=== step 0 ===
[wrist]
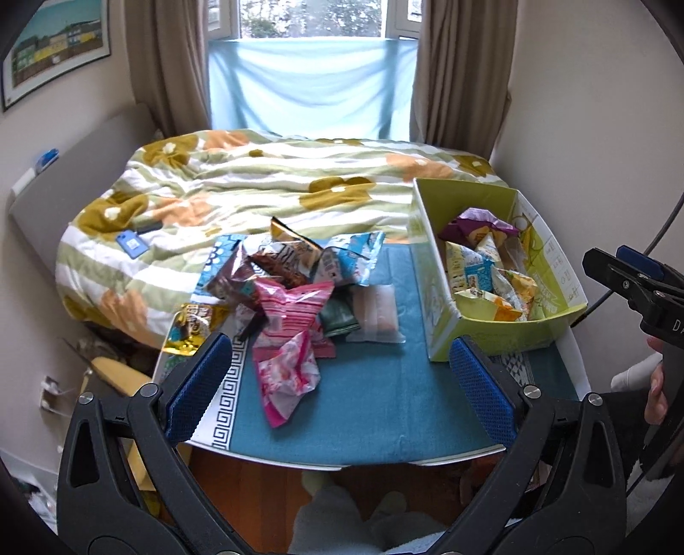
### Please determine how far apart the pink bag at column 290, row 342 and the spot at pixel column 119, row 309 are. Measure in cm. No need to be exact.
~69 cm

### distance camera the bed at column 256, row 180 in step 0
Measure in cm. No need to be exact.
~95 cm

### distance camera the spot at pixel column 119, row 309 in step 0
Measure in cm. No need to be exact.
~59 cm

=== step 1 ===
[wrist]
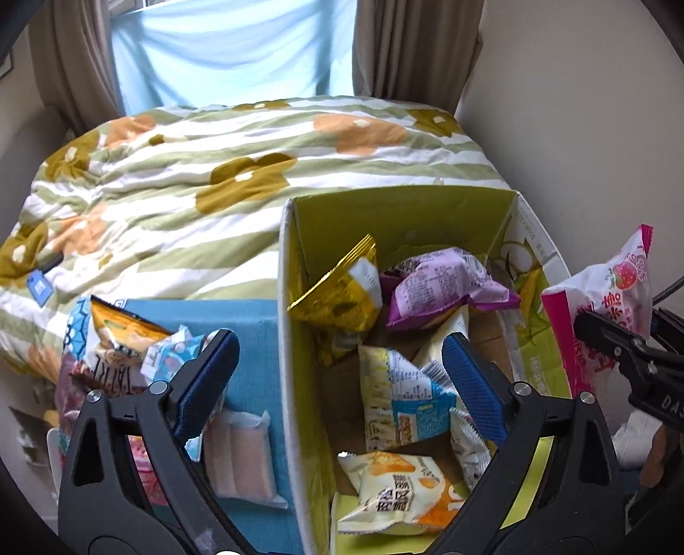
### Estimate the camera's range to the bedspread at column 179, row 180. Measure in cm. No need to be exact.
~62 cm

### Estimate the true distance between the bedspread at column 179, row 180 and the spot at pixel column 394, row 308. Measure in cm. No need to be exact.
~71 cm

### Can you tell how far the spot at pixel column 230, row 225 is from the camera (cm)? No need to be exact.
~53 cm

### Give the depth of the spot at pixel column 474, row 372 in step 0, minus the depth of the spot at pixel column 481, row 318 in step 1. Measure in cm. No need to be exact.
-19 cm

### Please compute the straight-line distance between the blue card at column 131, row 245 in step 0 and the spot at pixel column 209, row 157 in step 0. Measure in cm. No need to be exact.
~56 cm

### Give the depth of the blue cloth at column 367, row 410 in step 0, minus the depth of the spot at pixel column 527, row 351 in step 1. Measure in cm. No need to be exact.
8 cm

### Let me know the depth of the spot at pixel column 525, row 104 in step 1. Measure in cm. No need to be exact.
~63 cm

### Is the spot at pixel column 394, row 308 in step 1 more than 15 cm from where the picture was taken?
Yes

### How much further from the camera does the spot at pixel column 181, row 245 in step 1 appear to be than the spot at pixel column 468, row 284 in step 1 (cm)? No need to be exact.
~32 cm

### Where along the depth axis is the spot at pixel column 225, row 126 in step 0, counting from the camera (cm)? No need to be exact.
~137 cm

